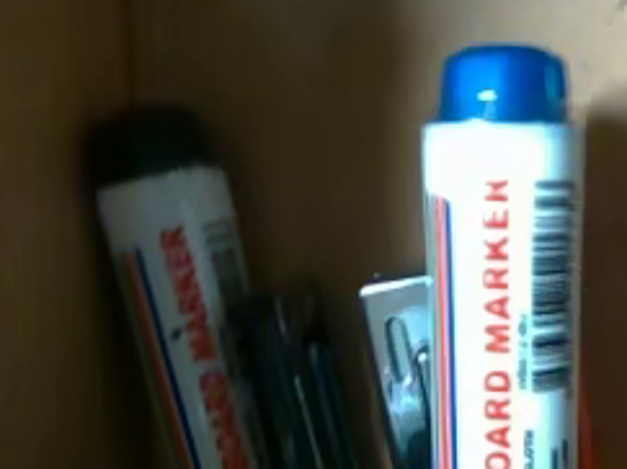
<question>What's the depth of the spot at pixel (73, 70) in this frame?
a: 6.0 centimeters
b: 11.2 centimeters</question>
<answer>b</answer>
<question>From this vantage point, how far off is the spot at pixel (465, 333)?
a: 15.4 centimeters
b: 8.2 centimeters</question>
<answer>b</answer>
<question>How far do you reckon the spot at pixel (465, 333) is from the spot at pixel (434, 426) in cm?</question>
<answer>1.2 centimeters</answer>
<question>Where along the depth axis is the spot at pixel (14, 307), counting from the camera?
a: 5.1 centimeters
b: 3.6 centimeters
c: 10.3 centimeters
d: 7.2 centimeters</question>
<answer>c</answer>
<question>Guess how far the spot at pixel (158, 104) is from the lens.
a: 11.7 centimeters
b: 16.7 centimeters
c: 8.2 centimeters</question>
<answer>a</answer>
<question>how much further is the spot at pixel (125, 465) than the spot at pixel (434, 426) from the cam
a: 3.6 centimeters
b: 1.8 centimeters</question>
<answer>a</answer>
